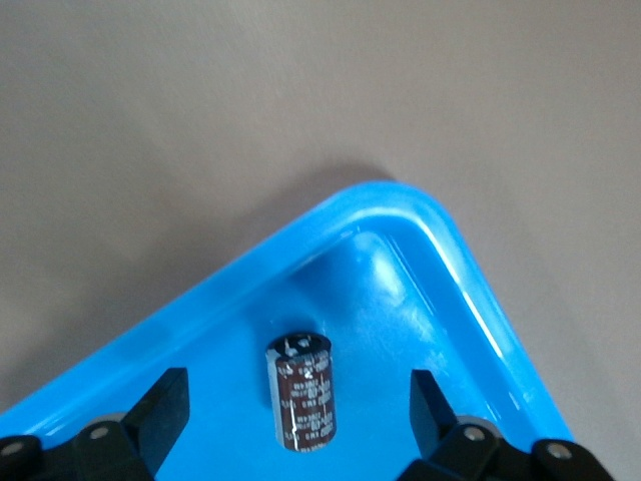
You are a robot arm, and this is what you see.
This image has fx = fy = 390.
- camera depth of the capacitor: 17.0 centimeters.
- jaw alignment to the capacitor: 0.0 centimeters right; 0.3 centimeters down.
